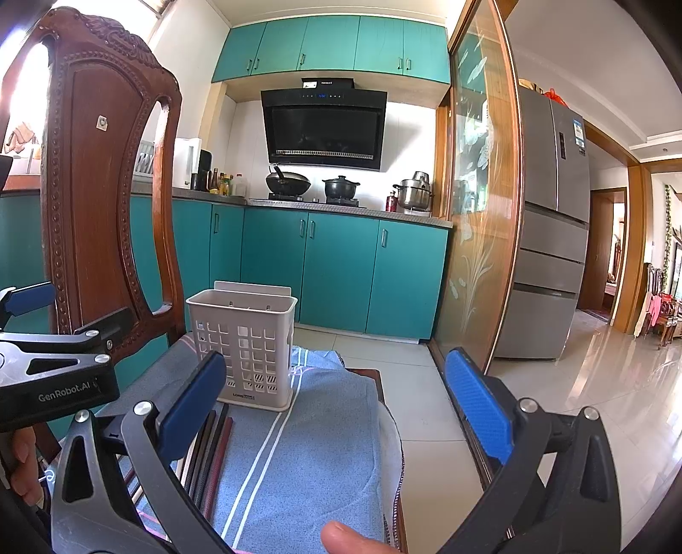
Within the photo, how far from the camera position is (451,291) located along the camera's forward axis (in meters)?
1.418

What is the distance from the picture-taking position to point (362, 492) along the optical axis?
0.693 ft

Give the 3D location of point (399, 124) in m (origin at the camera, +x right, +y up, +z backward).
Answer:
(0.521, 1.287, -1.886)

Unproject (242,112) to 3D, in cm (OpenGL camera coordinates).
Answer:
(-86.8, 152.3, -195.4)

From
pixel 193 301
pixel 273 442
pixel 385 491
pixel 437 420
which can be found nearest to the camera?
pixel 385 491

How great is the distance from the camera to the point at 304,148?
1.870 m

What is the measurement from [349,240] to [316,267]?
26.2 centimetres

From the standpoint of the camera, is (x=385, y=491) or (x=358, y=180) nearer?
(x=385, y=491)

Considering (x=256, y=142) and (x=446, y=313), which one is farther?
(x=256, y=142)

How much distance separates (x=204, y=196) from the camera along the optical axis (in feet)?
3.704

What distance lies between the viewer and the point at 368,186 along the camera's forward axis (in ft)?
6.509

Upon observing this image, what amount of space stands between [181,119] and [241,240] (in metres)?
1.029

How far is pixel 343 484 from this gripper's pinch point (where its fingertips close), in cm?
21.2

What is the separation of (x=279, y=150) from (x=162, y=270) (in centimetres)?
178.6

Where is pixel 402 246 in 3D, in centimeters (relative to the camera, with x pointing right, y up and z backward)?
(39.4, 19.2, -153.8)

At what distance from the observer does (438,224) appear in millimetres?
1488

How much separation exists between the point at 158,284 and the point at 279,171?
1.030 meters

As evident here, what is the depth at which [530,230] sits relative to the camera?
4.162ft

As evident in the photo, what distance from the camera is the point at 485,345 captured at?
2.868 feet

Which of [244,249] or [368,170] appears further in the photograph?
[368,170]

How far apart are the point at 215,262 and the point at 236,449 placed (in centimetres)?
124.8

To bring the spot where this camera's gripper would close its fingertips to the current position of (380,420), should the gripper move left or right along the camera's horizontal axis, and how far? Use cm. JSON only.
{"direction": "right", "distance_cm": 6.1}

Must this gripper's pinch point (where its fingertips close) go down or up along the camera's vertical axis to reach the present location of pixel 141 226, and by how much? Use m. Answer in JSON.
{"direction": "up", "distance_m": 0.224}

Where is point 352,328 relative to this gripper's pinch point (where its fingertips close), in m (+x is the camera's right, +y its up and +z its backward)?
(0.098, -0.290, -1.547)

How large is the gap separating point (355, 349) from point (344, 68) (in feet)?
6.255

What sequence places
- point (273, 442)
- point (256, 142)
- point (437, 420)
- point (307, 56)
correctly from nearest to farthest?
1. point (273, 442)
2. point (437, 420)
3. point (307, 56)
4. point (256, 142)

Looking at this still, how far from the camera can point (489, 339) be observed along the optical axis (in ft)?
2.818
